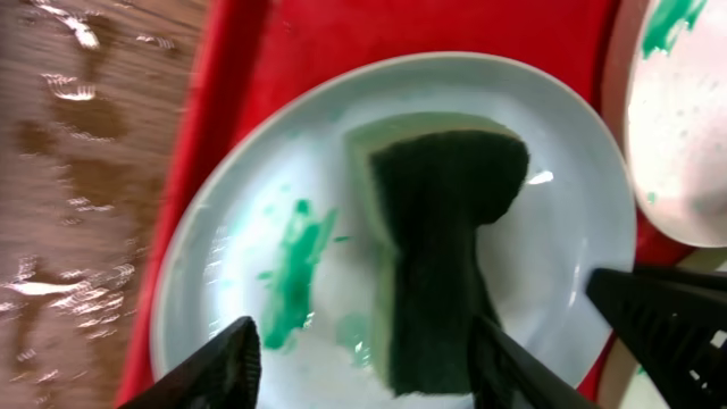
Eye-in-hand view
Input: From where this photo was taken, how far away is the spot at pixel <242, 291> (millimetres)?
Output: 127
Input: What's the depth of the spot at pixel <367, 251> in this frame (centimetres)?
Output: 13.6
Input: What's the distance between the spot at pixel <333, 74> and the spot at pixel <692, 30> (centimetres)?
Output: 14.3
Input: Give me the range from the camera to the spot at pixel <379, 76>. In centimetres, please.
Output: 11.4
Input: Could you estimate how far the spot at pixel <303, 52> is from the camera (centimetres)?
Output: 11.3
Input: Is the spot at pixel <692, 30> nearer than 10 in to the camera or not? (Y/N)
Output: Y
